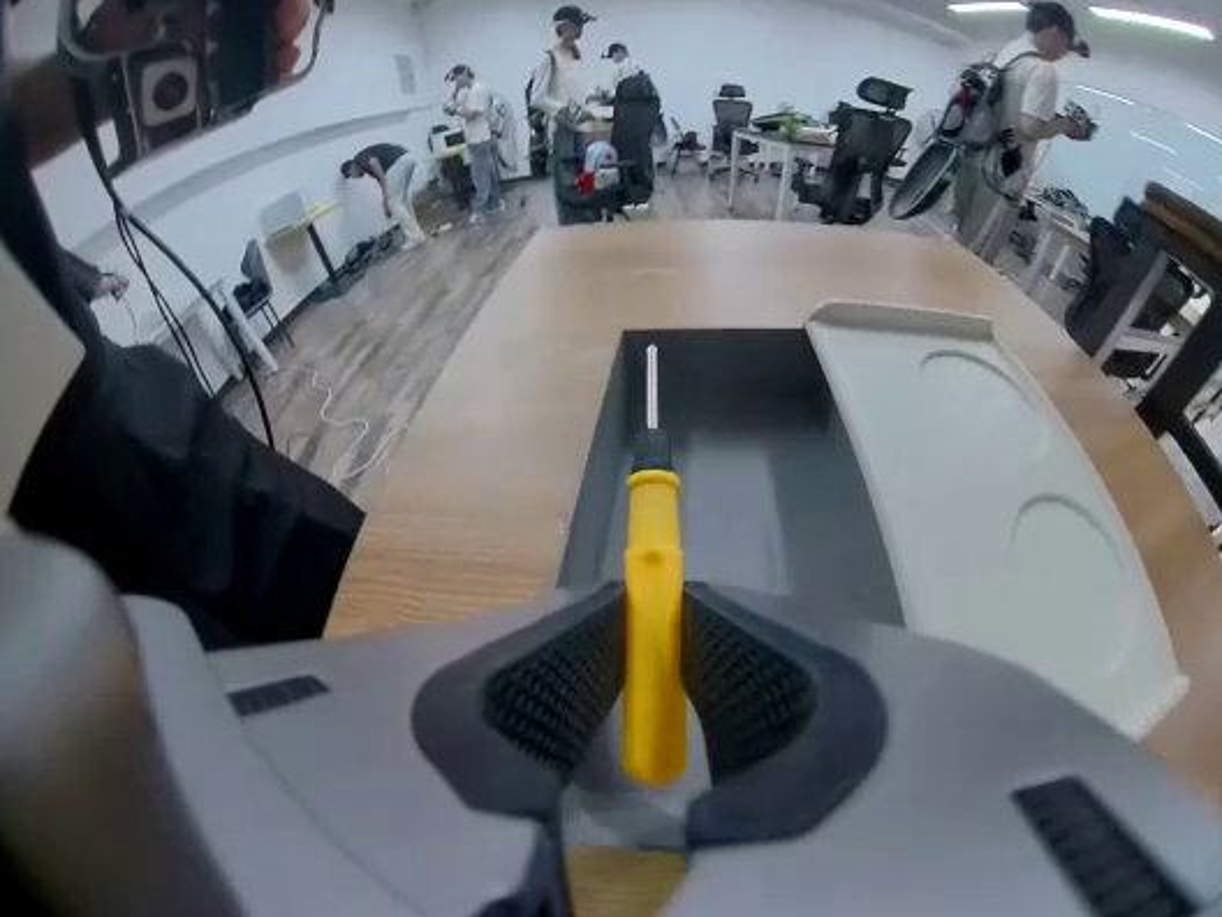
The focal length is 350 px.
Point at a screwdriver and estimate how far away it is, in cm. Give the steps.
Position in the image: (653, 575)
Opposite edges: (623, 566), (683, 566)
Apparent span = 683 - 623 = 60 px
True span ~ 2.0 cm
Distance = focal length * true span / apparent span = 350 * 2.0 / 60 = 11.7 cm
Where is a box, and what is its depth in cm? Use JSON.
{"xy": [593, 466], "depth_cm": 17.1}
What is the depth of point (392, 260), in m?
2.844
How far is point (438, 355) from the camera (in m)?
1.660
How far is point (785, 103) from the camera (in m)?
3.613
